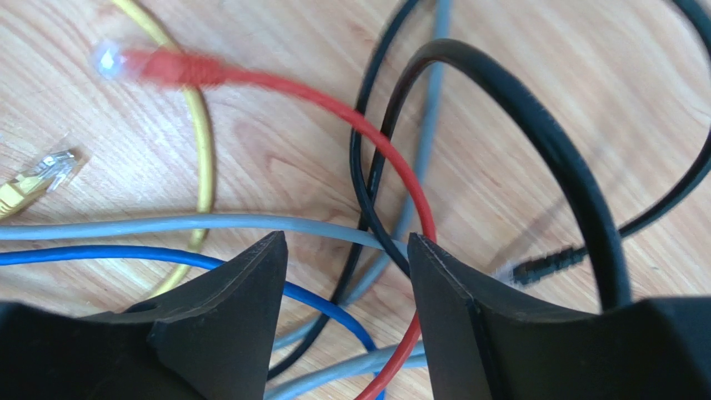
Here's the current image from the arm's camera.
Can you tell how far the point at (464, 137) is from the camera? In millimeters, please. 171 mm from the camera.
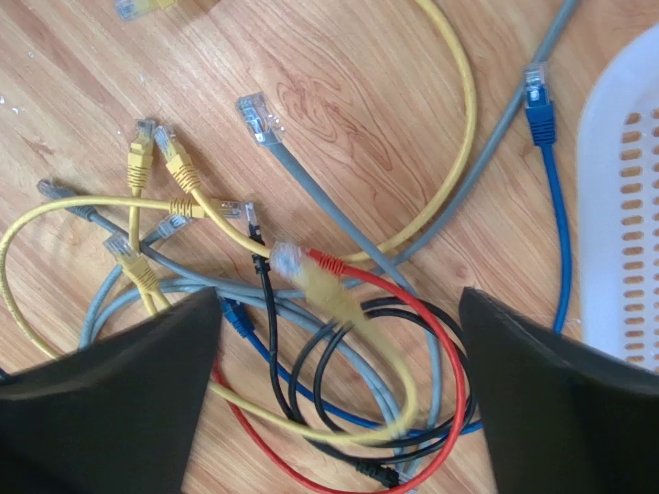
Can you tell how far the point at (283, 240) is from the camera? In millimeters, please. 299 mm from the camera.
